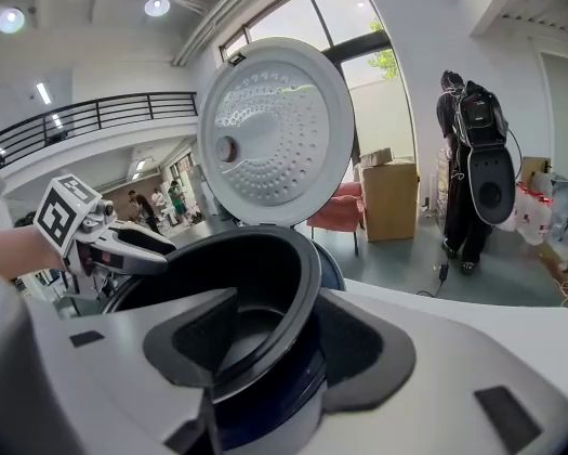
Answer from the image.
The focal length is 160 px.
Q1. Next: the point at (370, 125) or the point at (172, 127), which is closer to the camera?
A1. The point at (370, 125)

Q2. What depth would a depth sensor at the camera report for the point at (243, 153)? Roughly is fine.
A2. 0.2 m

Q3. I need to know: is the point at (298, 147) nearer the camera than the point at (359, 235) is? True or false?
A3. True

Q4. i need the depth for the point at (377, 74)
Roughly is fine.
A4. 1.7 m

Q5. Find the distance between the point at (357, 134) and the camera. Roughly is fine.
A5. 2.3 m

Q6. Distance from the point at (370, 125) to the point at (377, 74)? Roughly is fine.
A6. 0.8 m

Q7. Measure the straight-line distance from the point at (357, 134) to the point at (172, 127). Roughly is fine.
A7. 4.0 m

